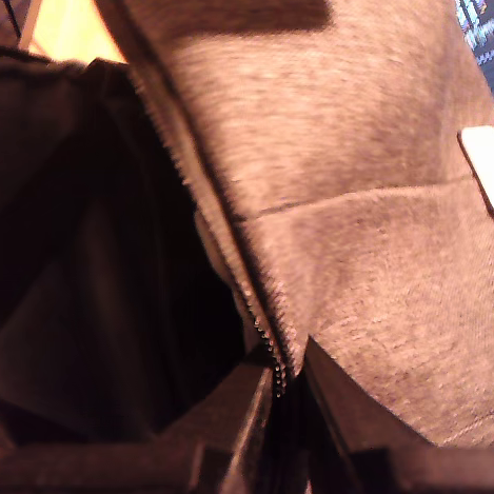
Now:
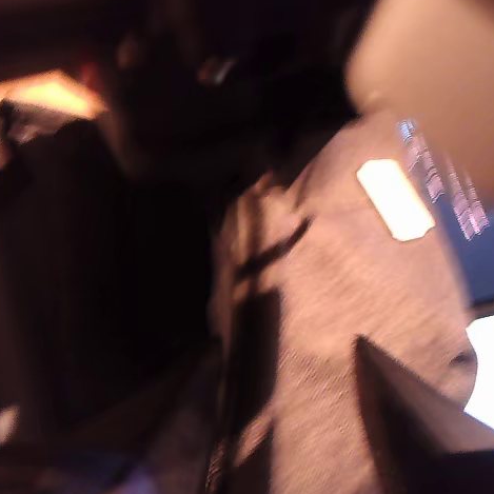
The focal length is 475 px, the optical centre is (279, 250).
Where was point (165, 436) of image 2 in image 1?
on the gripper
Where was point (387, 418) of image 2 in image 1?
on the gripper
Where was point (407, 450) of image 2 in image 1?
on the gripper
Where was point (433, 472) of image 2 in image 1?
on the gripper
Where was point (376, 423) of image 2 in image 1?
on the gripper
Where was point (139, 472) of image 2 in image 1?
on the gripper
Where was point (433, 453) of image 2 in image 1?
on the gripper
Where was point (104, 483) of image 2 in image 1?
on the gripper
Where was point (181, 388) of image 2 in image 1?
on the gripper
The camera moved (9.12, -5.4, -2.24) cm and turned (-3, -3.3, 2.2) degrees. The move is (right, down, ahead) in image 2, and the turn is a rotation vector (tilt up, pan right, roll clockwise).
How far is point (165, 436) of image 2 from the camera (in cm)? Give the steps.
In image 1: it moves with the camera, so can't triangulate
Depth ~ 8.4 cm
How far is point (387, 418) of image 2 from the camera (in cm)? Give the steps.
In image 1: it moves with the camera, so can't triangulate
Depth ~ 10.0 cm
